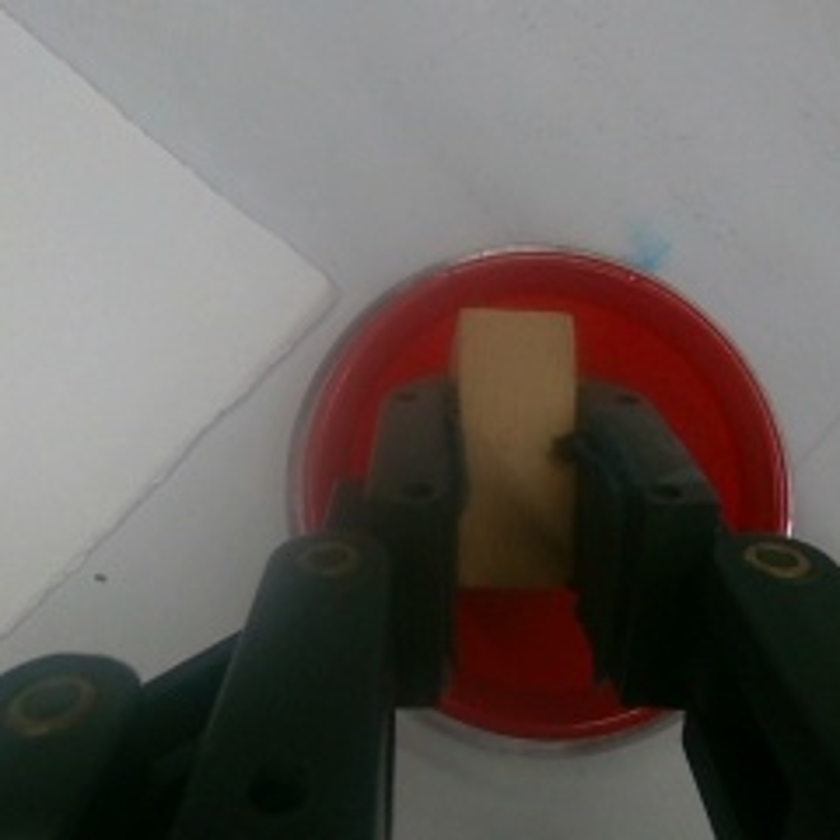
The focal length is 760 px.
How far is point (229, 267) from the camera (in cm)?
13.5
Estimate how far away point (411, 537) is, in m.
0.074
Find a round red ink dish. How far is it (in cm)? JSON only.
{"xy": [526, 694], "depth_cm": 11.1}
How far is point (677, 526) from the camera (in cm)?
7.3
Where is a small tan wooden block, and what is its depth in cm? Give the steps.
Location: (512, 344)
Edge pixels: (516, 313), (516, 586)
Size in the image = 586 − 313 = 273 px
True size ≈ 3.3 cm
Distance = focal length × true size ÷ size in the image = 760 × 3.3 ÷ 273 = 9.2 cm
